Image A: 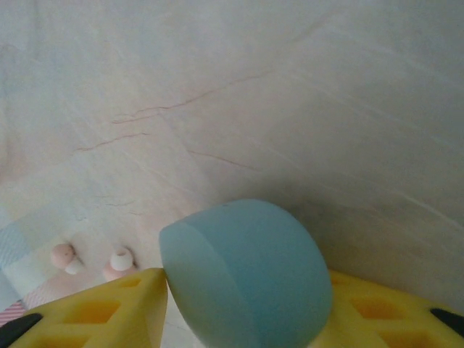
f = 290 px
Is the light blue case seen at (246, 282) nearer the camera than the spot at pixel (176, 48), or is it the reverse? light blue case seen at (246, 282)
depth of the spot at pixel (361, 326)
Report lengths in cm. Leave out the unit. 5.7
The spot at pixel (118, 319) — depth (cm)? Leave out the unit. 6.1
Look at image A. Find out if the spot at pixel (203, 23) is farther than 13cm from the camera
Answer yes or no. no
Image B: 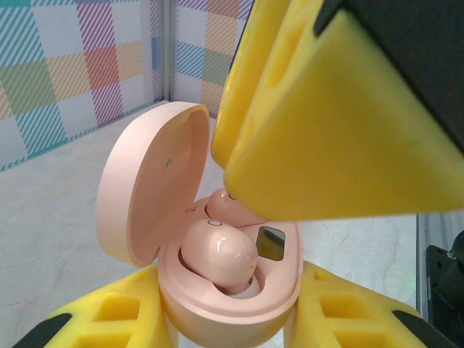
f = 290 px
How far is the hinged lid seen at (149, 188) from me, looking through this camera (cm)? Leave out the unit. 6.8
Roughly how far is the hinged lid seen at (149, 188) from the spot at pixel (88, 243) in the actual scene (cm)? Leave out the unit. 41.2
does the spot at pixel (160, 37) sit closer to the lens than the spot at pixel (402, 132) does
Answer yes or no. no
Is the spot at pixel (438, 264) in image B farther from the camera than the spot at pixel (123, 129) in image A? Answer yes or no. yes
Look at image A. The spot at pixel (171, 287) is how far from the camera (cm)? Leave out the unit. 9.1
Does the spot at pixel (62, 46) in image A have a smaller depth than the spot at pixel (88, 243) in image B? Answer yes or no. yes
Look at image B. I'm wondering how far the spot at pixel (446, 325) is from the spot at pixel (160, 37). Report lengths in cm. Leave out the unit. 85.6
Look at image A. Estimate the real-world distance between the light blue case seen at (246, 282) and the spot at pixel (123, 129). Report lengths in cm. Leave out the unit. 8.3
